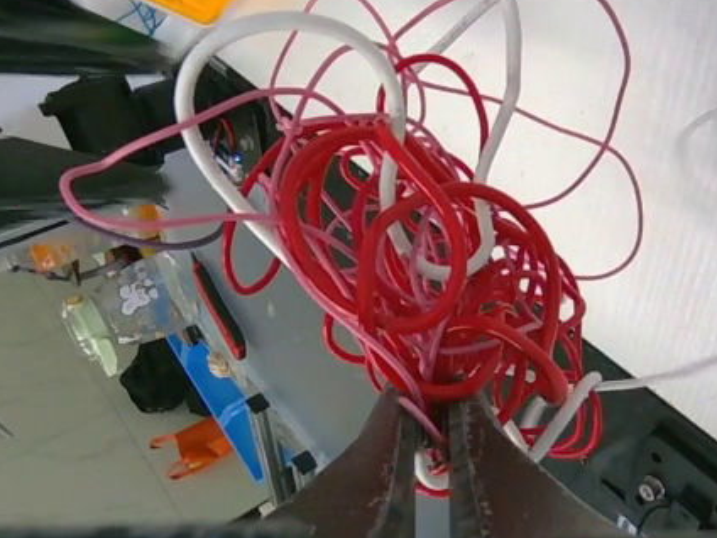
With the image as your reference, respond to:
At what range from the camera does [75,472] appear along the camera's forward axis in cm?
296.9

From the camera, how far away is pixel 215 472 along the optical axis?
2.948 meters

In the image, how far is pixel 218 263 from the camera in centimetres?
94.6

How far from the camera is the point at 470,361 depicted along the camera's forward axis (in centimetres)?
12.8

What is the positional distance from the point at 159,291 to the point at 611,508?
808 mm

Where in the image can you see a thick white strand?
(279, 17)

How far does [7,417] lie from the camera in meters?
3.178

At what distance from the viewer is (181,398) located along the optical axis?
10.438 ft

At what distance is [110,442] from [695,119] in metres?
3.115

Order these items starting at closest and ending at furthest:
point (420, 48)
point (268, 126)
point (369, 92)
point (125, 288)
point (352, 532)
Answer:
point (352, 532) → point (420, 48) → point (369, 92) → point (268, 126) → point (125, 288)

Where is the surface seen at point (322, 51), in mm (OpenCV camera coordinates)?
(-24, -146, 498)

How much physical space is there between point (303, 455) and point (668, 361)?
69.9cm

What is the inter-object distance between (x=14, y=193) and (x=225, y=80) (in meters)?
0.459

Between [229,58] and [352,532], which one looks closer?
[352,532]

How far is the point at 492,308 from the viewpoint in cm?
13.6

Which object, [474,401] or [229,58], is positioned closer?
[474,401]

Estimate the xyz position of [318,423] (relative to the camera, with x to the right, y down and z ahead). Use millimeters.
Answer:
(-47, 182, 860)

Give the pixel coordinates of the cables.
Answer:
(433, 258)

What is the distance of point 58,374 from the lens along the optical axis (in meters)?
3.332
